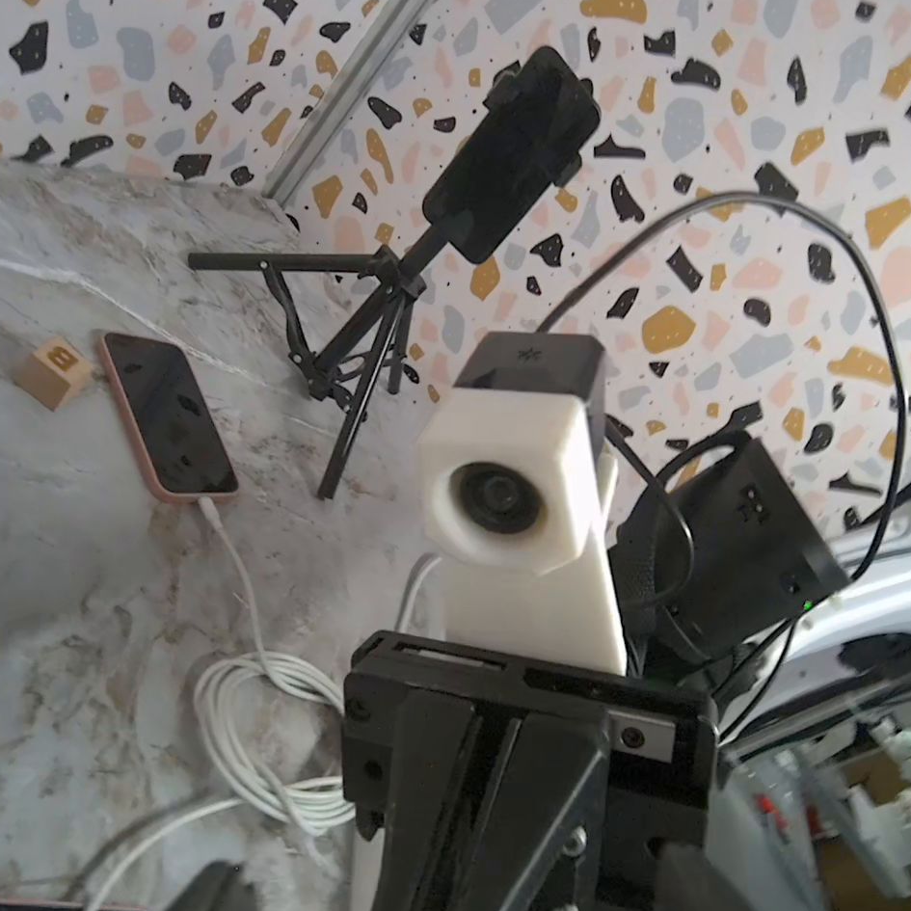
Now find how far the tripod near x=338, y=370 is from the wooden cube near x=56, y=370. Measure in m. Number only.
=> 0.308
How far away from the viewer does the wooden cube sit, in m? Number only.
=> 0.434
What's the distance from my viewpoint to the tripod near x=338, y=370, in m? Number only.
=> 0.703
